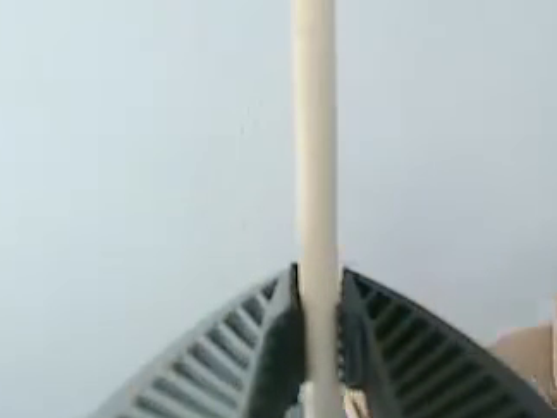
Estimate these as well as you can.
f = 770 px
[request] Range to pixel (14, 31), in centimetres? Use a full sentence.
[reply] The depth of pixel (14, 31) is 35.9cm.
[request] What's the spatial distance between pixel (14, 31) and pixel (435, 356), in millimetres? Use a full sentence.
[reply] The vector from pixel (14, 31) to pixel (435, 356) has a length of 305mm.
